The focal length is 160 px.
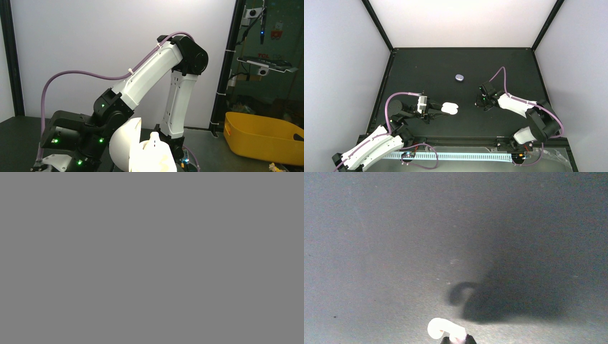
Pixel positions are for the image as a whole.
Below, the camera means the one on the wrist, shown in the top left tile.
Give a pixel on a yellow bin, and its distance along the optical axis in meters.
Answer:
(263,137), 0.578 meters

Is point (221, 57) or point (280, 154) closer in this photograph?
point (280, 154)

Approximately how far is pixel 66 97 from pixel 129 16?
20.22 inches

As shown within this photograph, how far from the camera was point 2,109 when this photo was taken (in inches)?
28.68

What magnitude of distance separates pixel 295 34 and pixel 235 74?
2.582 m

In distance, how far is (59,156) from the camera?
0.339 metres

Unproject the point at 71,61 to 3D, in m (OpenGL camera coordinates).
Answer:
(-0.396, 0.127, -0.751)

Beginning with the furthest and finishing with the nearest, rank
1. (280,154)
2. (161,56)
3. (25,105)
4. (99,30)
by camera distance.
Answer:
(25,105), (99,30), (280,154), (161,56)

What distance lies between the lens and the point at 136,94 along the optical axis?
341 mm

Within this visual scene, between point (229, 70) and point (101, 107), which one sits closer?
point (101, 107)

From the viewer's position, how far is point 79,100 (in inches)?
31.42

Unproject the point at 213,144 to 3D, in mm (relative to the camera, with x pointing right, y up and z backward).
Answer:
(275, -259, -705)

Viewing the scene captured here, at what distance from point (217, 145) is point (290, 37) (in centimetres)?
273.5

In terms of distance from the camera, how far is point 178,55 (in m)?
0.369

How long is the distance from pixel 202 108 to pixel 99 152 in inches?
23.82

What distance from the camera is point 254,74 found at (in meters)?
0.779

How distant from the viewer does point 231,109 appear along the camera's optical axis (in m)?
2.942

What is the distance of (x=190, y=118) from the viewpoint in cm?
82.0

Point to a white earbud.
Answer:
(154, 139)

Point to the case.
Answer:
(150, 156)
